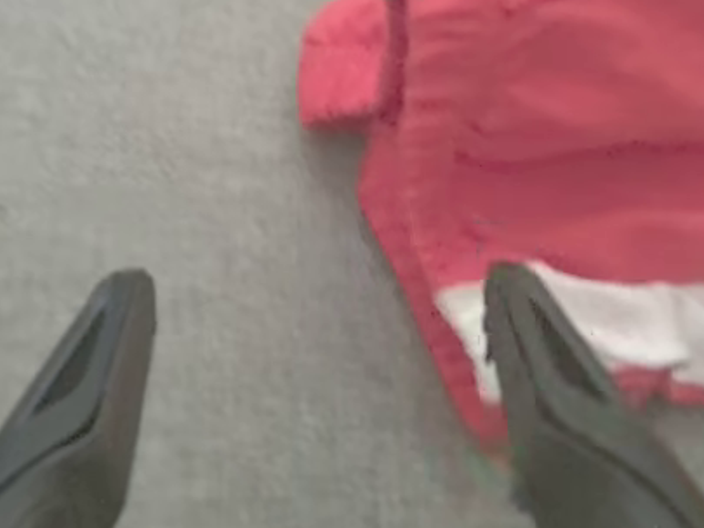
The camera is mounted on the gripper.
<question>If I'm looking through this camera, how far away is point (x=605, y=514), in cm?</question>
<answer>7.6</answer>
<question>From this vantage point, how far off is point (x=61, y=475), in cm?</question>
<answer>7.5</answer>
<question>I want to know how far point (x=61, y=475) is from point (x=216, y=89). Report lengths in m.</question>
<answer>0.141</answer>
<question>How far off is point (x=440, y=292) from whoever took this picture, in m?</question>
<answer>0.154</answer>
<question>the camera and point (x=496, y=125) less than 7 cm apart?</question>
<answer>no</answer>
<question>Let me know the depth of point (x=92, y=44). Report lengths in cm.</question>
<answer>20.0</answer>
